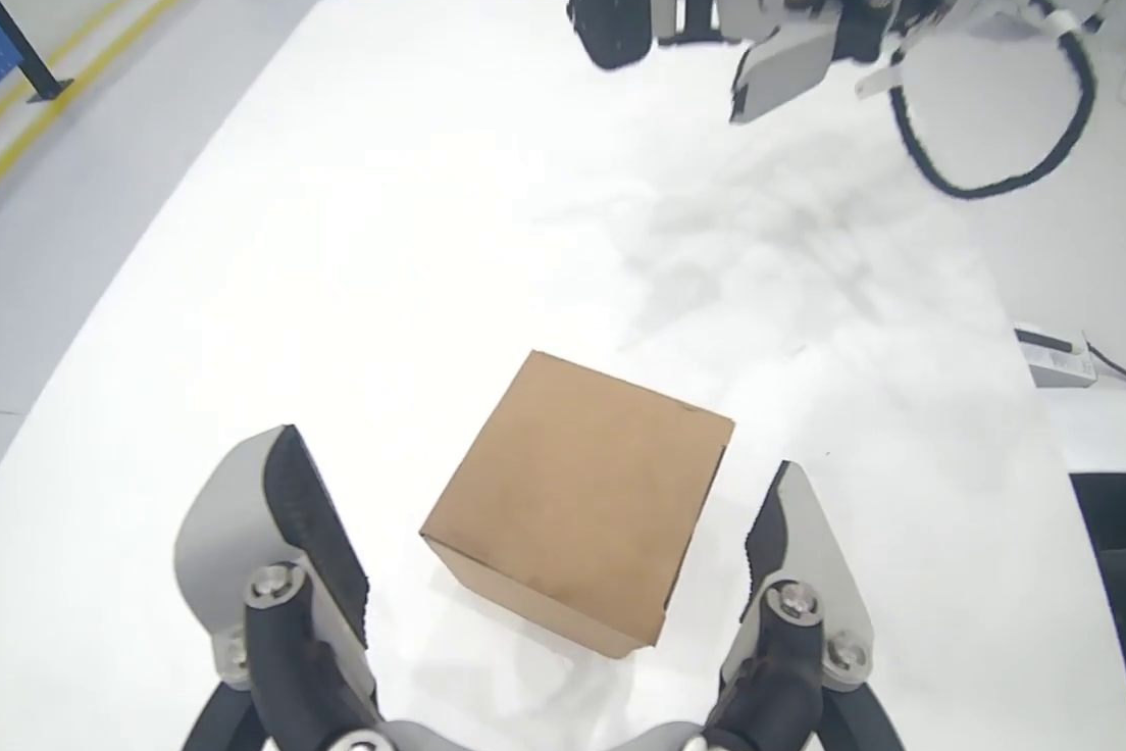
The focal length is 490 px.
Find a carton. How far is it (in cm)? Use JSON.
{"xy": [579, 505], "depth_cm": 15.8}
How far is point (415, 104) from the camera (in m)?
0.402
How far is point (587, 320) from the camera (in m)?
0.295
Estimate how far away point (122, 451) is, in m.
0.260
